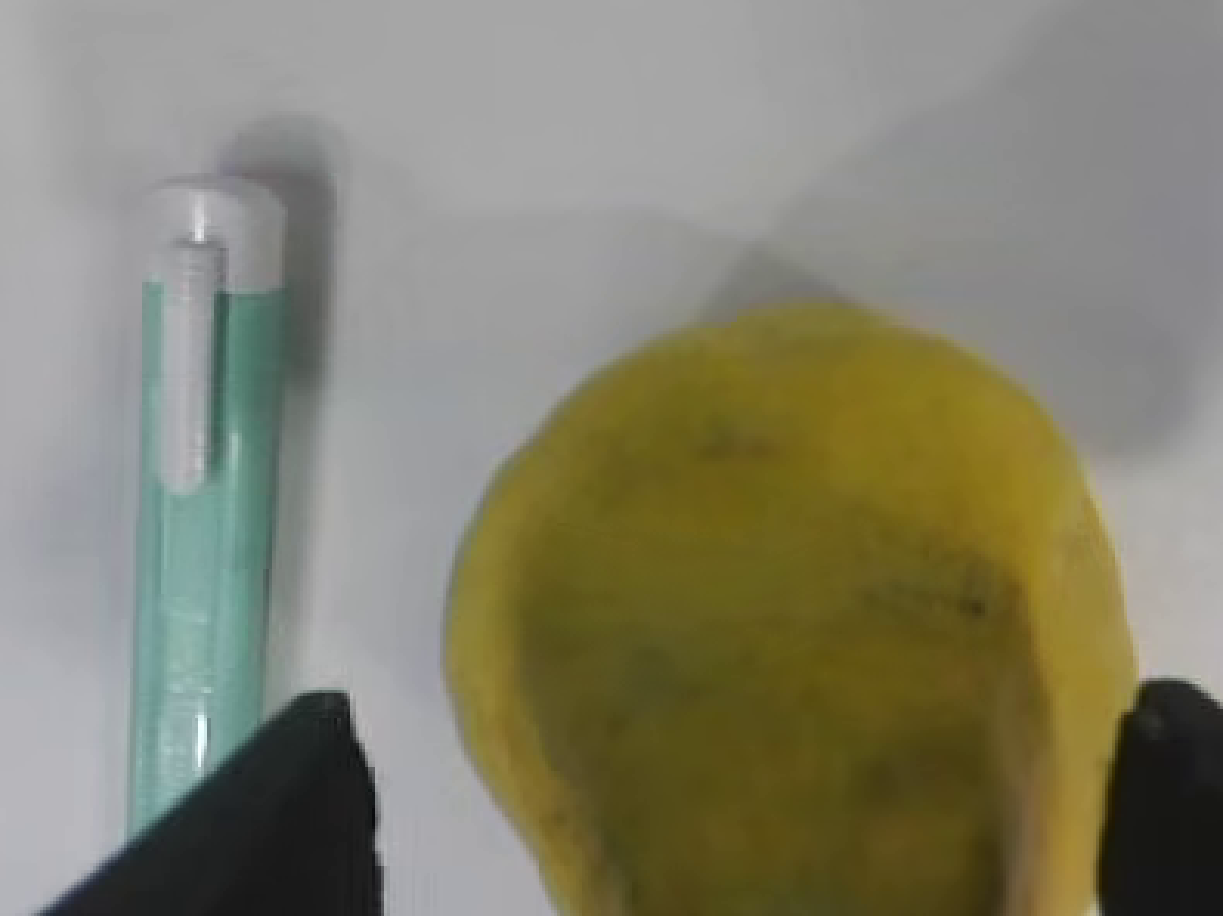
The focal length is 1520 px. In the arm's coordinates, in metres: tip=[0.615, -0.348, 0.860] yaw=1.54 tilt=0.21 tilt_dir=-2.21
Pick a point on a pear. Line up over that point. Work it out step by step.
Pear: at (800, 719)
Going straight down, the gripper lands at: (727, 730)
Gap right in the picture ~ 0.007 m
Gap up in the picture ~ 0.005 m
Picture right, in the arm's axes = (cos(yaw), sin(yaw)) = (cos(1.54), sin(1.54)) = (0.031, 1.000)
Picture up, in the arm's axes = (-sin(yaw), cos(yaw)) = (-1.000, 0.031)
Move = gap right * picture right + gap up * picture up = 0.007 * (0.031, 1.000) + 0.005 * (-1.000, 0.031) = (-0.005, 0.007) m
New position = tip + move = (0.615, -0.348) + (-0.005, 0.007) = (0.610, -0.341) m
Length of the move = sqrt((-0.005)**2 + 0.007**2) = 0.009 m
Lined up to begin with (within 0.02 m)? 0.009 < 0.02, so yes
